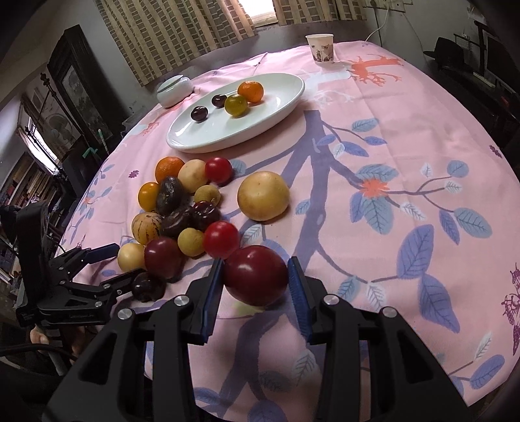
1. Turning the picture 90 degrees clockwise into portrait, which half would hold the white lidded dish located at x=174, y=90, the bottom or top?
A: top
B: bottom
A
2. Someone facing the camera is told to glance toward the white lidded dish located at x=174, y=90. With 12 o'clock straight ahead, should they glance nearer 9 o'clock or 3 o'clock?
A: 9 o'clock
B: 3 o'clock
B
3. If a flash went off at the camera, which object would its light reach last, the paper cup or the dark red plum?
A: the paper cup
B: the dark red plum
A
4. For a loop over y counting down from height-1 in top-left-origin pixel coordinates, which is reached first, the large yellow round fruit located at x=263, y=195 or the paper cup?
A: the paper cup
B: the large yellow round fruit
B
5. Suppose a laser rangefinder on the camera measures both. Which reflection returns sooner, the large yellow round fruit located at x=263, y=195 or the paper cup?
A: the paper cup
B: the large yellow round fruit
B
